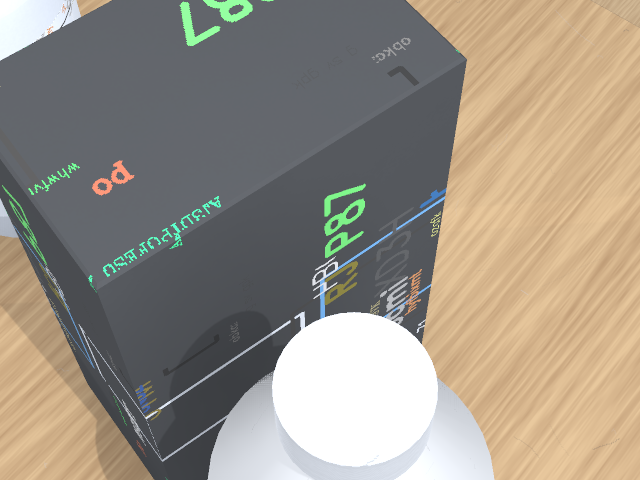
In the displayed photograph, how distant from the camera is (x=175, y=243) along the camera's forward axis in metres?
0.23

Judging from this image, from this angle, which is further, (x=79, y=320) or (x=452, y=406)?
(x=79, y=320)

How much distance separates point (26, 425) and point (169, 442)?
0.10 m

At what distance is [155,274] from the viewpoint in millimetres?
237

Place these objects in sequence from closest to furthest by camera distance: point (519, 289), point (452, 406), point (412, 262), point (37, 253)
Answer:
point (452, 406)
point (37, 253)
point (412, 262)
point (519, 289)

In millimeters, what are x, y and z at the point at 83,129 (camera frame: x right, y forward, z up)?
(-50, 245, 24)

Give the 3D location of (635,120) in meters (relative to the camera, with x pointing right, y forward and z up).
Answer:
(0.123, 0.449, 0.047)

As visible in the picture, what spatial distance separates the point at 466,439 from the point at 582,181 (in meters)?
0.21

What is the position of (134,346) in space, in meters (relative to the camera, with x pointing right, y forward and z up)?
(-0.041, 0.254, -0.024)

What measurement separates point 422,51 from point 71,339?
0.501 ft

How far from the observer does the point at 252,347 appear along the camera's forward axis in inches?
11.66

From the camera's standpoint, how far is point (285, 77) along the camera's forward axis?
0.825 ft

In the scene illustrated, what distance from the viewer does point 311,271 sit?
0.28m

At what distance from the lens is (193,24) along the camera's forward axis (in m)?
0.26

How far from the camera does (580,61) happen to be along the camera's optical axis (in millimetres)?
464

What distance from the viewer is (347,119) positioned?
246 millimetres

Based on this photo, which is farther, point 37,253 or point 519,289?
point 519,289

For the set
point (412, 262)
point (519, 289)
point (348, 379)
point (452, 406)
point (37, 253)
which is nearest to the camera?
point (348, 379)

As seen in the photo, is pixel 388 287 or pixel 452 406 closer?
pixel 452 406

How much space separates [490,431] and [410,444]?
0.19 metres

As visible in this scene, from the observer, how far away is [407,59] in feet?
0.83

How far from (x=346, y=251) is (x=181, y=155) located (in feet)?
0.21

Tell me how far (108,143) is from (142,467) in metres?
0.17
